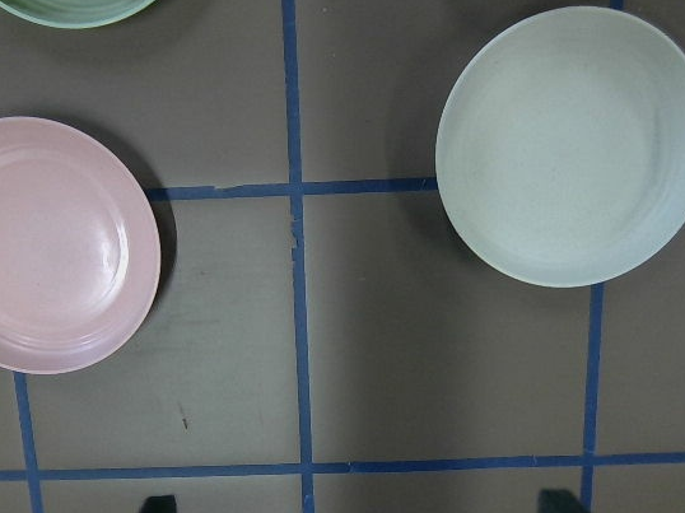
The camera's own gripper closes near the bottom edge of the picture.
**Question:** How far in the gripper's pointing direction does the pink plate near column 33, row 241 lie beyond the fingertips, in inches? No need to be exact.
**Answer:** about 13 inches

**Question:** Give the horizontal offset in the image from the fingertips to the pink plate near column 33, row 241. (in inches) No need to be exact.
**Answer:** 9 inches left

